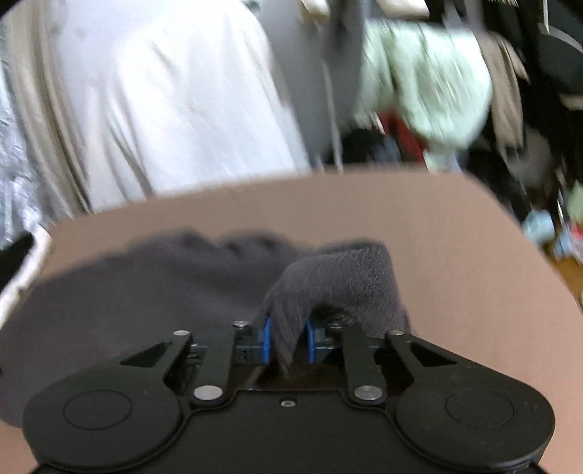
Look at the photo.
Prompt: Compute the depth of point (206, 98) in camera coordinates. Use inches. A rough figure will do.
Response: 26 in

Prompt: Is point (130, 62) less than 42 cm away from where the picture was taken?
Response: No

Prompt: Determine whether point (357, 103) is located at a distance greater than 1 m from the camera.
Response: No

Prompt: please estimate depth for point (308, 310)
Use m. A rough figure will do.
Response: 0.12 m

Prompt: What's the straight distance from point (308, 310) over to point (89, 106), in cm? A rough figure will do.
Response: 108 cm

